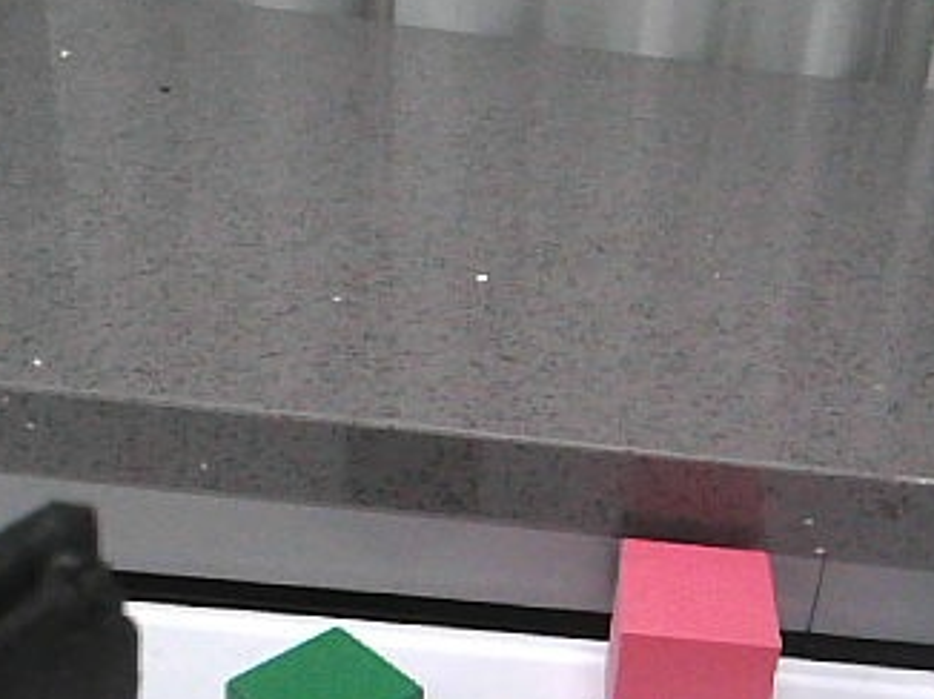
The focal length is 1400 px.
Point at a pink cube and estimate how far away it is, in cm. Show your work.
Pixel: (691, 660)
Edge pixels: (612, 648), (774, 664)
Span in the image = sqrt((774 - 612)**2 + (664 - 648)**2) = 163 px
Physical span ~ 5.9 cm
Distance from the camera = focal length * physical span / span in the image = 1400 * 5.9 / 163 = 50.7 cm
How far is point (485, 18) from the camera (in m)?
1.121
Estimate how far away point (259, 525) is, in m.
0.575
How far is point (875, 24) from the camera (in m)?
1.143
